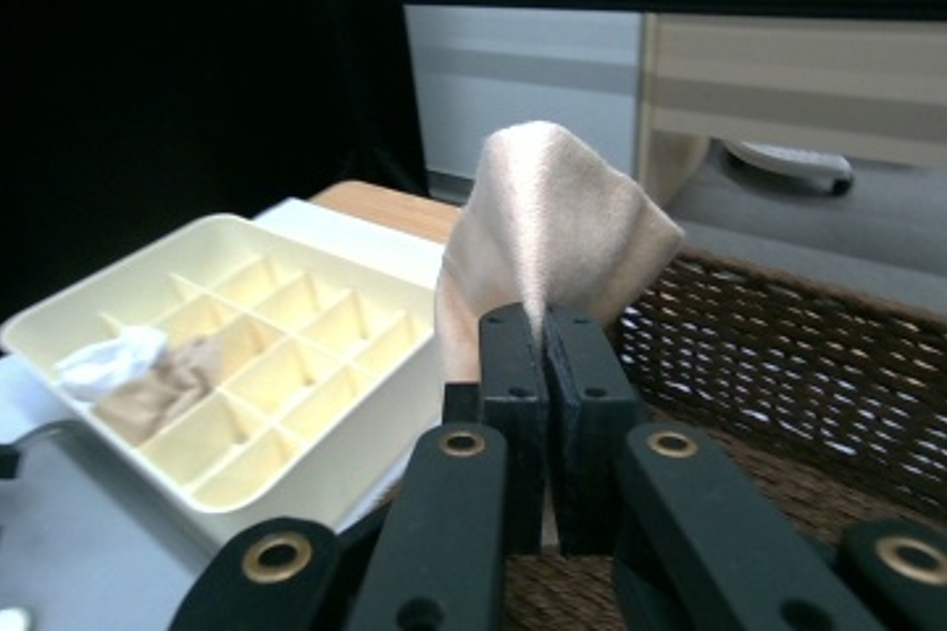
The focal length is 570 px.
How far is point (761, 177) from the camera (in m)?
1.848
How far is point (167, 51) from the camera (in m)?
1.206
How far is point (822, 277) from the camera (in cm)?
143.1
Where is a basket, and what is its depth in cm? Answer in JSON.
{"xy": [864, 398], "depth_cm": 30.6}
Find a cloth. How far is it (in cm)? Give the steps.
Position in the image: (156, 398)
Endpoints: (150, 368), (180, 411)
Apparent size = √((180 - 150)² + (411 - 368)²) = 52 px
Real size ≈ 3.4 cm
Depth = focal length × real size / apparent size = 570 × 3.4 / 52 = 37.3 cm
